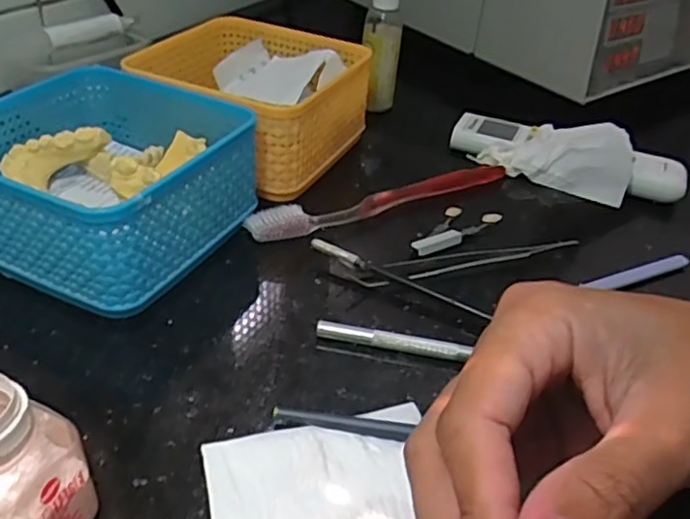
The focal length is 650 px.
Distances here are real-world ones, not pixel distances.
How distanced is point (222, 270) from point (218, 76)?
17.7 centimetres

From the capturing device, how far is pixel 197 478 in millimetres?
249

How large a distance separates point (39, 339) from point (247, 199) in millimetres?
138

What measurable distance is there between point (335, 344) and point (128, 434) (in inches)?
4.07

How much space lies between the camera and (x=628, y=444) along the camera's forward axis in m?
0.152

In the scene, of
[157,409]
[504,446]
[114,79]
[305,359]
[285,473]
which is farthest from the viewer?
[114,79]

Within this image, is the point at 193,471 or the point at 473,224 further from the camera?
the point at 473,224

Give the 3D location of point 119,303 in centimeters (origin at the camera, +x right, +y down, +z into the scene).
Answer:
(-10.8, 2.1, 31.1)

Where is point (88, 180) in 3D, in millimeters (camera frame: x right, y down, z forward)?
(-156, -48, 396)

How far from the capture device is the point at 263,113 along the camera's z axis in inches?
14.88

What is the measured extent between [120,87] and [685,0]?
1.707ft

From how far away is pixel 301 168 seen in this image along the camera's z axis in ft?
1.338

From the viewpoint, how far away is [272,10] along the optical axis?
0.815 metres

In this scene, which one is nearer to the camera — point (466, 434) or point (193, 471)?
point (466, 434)

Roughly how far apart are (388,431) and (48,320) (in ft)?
0.571

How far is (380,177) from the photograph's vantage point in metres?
0.632

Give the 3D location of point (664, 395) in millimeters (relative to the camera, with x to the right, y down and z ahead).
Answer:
(79, 34, 160)

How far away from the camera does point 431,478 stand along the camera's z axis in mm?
170

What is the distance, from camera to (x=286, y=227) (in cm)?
37.7

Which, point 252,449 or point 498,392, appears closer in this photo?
point 498,392

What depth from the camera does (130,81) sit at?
39.8cm

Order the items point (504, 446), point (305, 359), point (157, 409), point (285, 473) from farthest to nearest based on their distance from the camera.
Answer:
point (305, 359), point (157, 409), point (285, 473), point (504, 446)

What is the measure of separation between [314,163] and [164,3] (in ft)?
1.470
